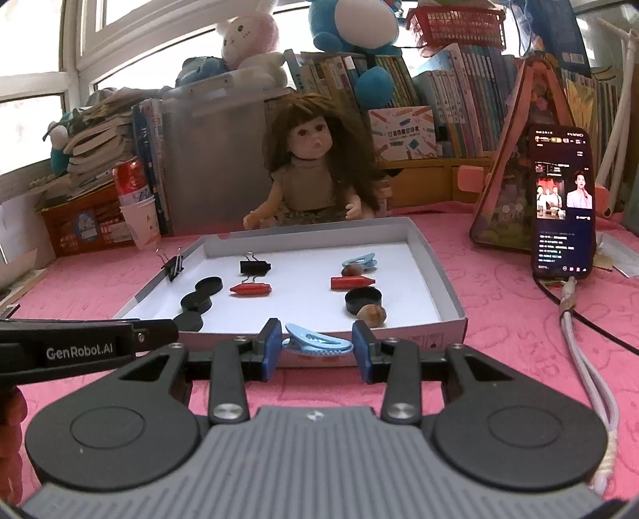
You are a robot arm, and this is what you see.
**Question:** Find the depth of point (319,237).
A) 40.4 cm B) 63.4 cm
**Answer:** A

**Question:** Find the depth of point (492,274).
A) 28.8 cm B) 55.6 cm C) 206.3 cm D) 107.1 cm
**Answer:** A

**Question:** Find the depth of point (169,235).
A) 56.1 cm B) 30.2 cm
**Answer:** A

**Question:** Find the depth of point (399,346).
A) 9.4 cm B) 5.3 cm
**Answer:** A

